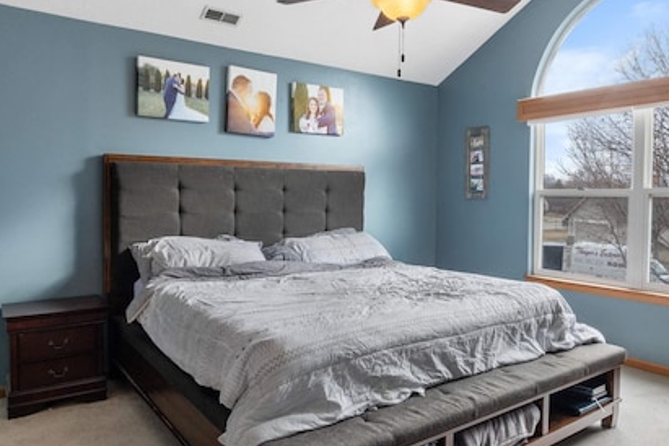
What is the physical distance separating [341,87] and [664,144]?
8.49 feet

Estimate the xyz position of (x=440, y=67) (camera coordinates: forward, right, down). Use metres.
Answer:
(5.00, 1.01, -1.48)

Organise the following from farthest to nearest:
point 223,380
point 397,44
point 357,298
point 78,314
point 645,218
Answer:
point 397,44
point 645,218
point 78,314
point 357,298
point 223,380

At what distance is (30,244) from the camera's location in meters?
3.38

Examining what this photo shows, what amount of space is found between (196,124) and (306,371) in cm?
262

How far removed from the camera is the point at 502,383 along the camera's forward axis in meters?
2.21

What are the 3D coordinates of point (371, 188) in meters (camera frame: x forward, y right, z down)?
(4.93, 0.36, -0.33)

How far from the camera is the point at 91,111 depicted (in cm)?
356

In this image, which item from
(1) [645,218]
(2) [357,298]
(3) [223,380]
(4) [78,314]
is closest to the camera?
(3) [223,380]

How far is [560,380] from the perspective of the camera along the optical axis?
2356 mm

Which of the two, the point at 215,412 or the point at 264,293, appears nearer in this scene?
the point at 215,412

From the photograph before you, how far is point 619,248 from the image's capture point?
3999mm

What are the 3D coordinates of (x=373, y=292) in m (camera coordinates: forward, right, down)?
(2.82, 0.22, 0.38)

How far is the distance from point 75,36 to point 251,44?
3.96ft

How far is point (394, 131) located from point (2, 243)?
10.8 feet

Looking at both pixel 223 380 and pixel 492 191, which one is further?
pixel 492 191

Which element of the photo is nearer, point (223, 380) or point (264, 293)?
point (223, 380)

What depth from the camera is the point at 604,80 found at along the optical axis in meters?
4.00

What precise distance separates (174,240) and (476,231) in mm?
2780

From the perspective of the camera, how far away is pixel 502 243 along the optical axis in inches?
184

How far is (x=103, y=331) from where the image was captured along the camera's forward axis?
321 centimetres

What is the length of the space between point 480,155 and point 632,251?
1.56 metres

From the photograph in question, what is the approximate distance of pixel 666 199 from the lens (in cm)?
371
